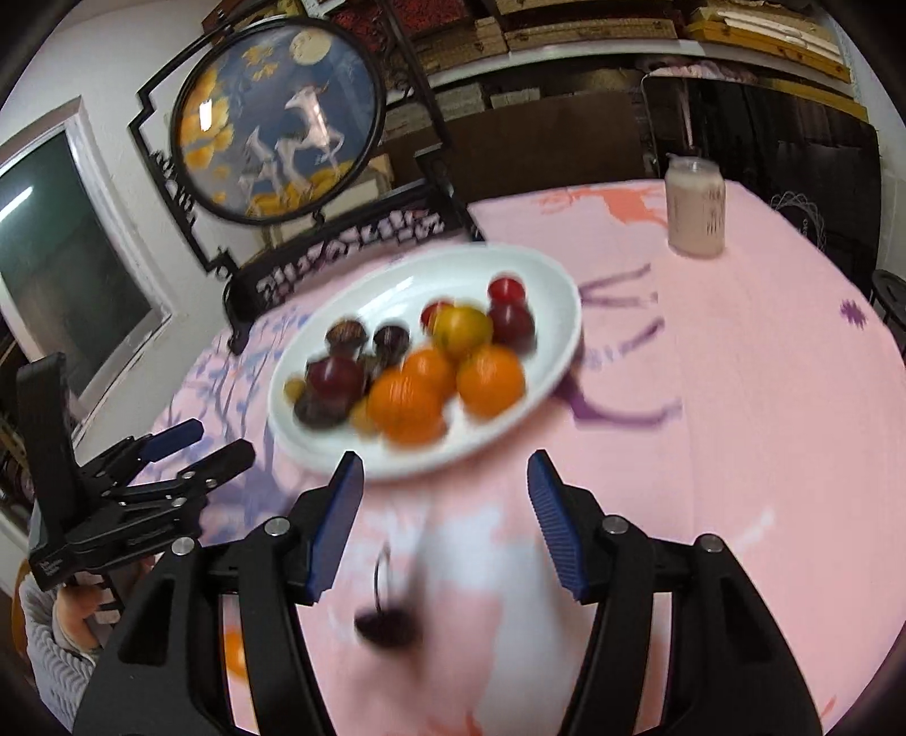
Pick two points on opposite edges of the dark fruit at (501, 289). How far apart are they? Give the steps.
Real size ~ 2.9 cm
Opposite edges: (488, 289), (525, 290)
Size in the image = sqrt((525 - 488)**2 + (290 - 289)**2) = 37 px
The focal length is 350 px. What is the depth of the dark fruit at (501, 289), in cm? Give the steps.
Distance = focal length * real size / size in the image = 350 * 2.9 / 37 = 27.4 cm
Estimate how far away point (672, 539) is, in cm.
12.3
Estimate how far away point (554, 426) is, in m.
0.20
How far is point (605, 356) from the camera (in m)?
0.22
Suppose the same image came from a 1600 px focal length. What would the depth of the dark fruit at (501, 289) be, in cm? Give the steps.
Distance = focal length * real size / size in the image = 1600 * 2.9 / 37 = 125.4 cm
